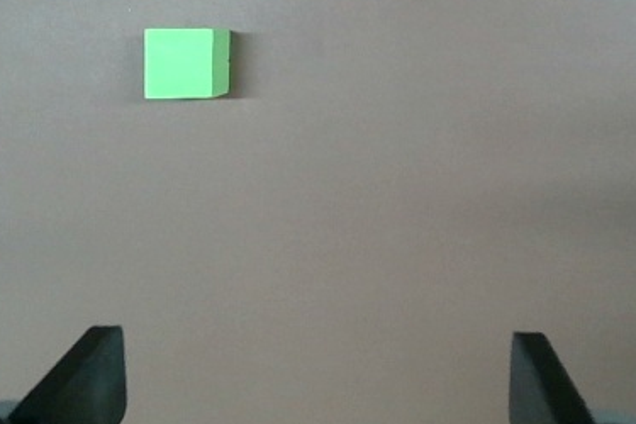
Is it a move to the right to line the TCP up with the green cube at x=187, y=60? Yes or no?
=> no
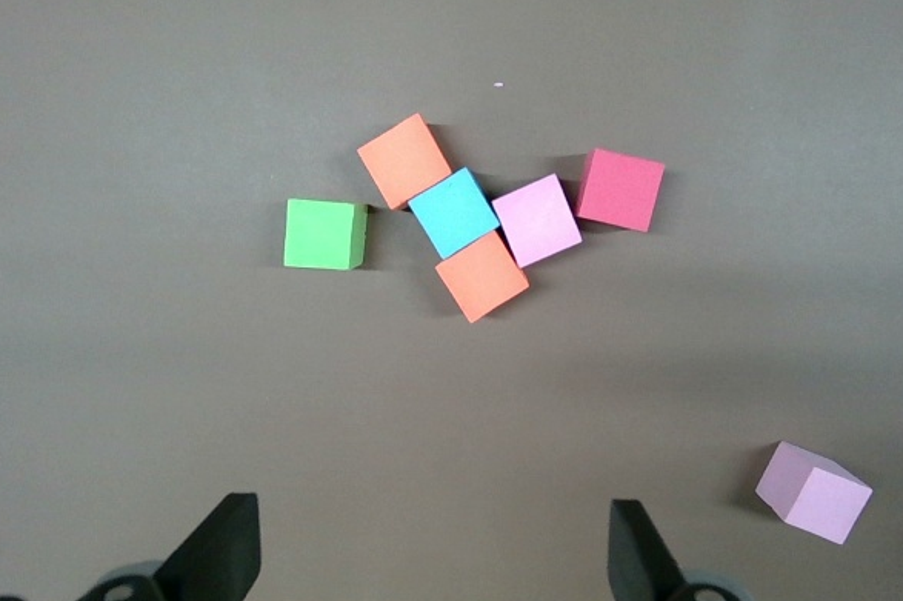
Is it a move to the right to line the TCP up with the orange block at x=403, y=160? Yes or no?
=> no
